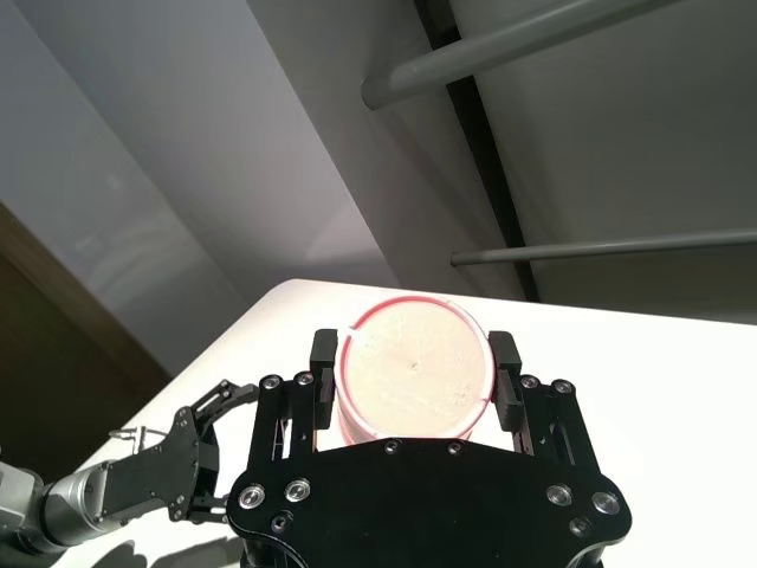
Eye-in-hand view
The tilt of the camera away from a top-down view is 61 deg.
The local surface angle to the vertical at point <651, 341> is 90 deg.
